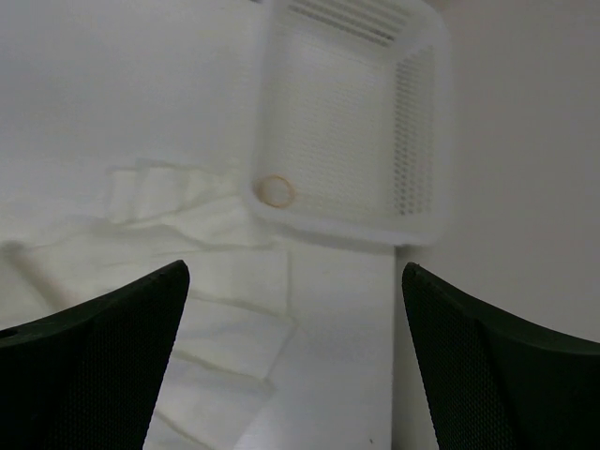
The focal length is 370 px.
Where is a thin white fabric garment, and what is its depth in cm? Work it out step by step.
Pixel: (238, 339)
Edge pixels: (225, 368), (241, 308)
Size in the image = sqrt((241 - 225)**2 + (368 - 308)**2) = 62 px
Physical size ~ 7.1 cm
Distance = focal length * physical size / size in the image = 370 * 7.1 / 62 = 42.4 cm
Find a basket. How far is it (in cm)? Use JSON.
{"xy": [352, 121], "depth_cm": 55.6}
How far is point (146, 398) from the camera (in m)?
0.11
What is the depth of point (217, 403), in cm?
40.9
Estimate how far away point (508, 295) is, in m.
0.41
